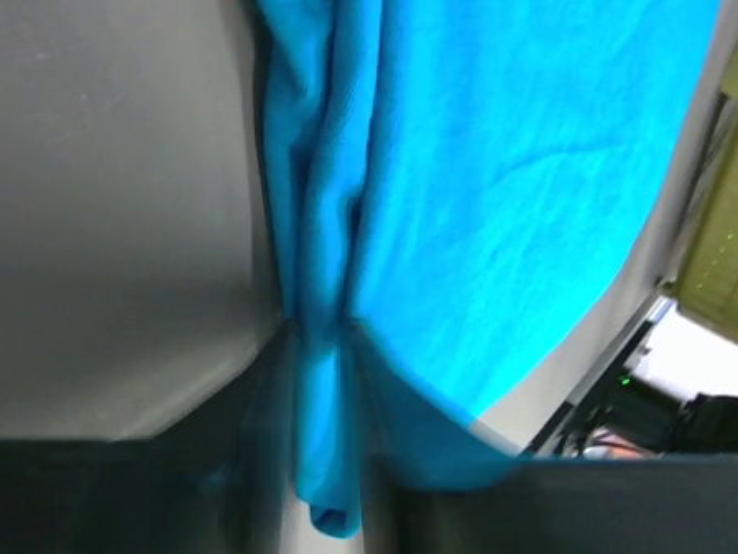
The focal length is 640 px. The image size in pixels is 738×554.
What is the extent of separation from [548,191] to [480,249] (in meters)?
0.03

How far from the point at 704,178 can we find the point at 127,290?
0.54 metres

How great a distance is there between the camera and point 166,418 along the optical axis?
5.41 inches

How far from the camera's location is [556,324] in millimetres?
242

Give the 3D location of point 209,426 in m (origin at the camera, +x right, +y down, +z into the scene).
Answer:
(-0.021, 0.020, 0.084)

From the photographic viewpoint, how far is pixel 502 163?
16.1 cm

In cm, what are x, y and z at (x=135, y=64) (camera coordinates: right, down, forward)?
(-3.5, -3.2, 9.2)

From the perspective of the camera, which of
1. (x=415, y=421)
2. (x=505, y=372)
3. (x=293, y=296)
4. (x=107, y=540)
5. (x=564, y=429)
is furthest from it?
(x=564, y=429)

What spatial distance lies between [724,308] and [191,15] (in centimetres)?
60.0

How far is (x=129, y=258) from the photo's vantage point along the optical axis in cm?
10.9

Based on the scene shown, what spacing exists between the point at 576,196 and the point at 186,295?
13.0 cm

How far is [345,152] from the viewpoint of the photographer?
0.12m

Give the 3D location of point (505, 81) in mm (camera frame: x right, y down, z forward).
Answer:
(31, -45, 147)

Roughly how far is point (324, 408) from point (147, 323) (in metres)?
0.06

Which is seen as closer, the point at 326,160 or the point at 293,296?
the point at 326,160

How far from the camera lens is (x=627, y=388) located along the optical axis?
2.069ft

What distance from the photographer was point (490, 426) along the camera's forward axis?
0.37m

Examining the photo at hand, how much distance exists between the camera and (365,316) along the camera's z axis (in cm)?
14.7

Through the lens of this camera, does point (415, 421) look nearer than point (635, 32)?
Yes

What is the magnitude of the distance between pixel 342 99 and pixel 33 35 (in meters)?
0.05

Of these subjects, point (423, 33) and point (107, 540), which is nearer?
point (107, 540)

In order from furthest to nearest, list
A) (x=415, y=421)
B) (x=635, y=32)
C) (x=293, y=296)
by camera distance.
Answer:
(x=635, y=32) → (x=293, y=296) → (x=415, y=421)

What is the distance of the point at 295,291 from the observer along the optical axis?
0.14 m
